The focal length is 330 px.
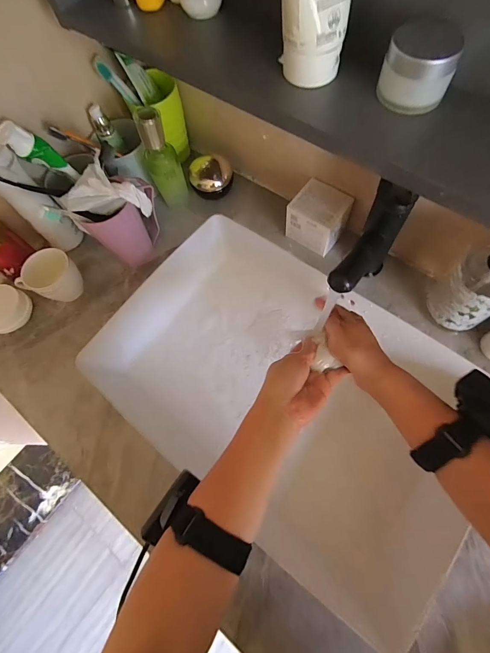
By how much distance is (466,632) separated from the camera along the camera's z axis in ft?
1.116

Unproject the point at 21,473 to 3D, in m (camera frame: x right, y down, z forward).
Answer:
(-0.888, 0.580, 1.370)

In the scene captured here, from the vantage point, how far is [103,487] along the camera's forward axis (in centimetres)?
42.7

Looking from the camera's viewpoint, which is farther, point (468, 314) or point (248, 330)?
point (248, 330)

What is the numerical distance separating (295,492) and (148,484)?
0.643 ft

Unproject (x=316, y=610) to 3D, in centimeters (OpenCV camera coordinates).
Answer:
(7.6, 29.7, 36.0)

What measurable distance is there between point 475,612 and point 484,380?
9.40 inches

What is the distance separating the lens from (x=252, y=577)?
37.5cm

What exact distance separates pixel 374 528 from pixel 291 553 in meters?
0.109

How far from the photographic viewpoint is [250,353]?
58.0 centimetres

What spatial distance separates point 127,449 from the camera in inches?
16.98

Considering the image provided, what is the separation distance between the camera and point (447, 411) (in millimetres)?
315

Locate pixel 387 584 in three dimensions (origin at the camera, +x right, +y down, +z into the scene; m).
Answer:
(0.167, 0.301, 0.399)

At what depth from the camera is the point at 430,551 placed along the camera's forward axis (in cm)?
39.6

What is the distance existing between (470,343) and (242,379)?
0.337 metres

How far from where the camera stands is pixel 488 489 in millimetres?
269

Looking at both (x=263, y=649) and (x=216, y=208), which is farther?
(x=216, y=208)

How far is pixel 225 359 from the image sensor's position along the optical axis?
0.580 m

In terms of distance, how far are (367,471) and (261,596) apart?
194 millimetres

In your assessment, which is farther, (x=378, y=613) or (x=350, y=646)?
(x=378, y=613)

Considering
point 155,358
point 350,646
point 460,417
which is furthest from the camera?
point 155,358

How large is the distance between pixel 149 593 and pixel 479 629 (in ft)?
1.090

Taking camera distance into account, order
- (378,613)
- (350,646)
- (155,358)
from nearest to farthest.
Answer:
(350,646)
(378,613)
(155,358)
